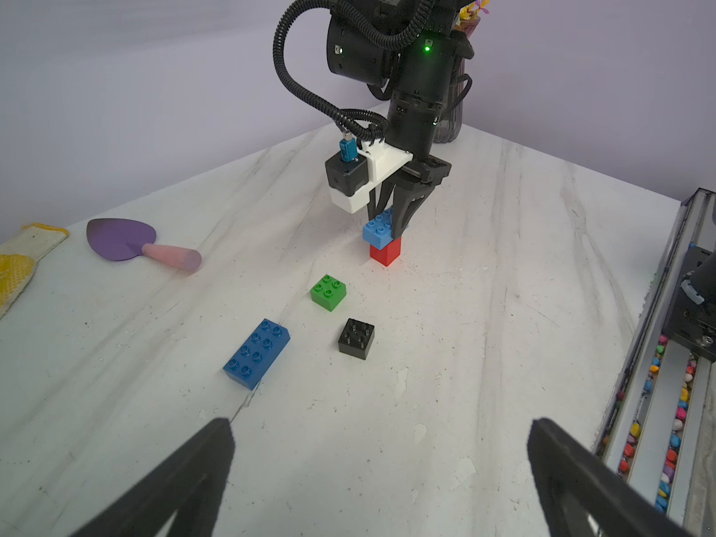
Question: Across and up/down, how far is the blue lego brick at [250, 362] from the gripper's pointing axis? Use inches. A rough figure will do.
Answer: left 6; down 5

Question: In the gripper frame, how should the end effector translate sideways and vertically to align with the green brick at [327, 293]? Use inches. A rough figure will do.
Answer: left 3; down 4

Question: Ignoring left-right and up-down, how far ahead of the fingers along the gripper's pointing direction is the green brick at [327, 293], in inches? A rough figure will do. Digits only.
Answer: 10

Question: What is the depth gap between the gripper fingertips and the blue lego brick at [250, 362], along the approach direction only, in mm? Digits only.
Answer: 174

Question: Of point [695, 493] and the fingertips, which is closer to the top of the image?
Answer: the fingertips

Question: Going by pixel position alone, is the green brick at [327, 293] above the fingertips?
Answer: yes

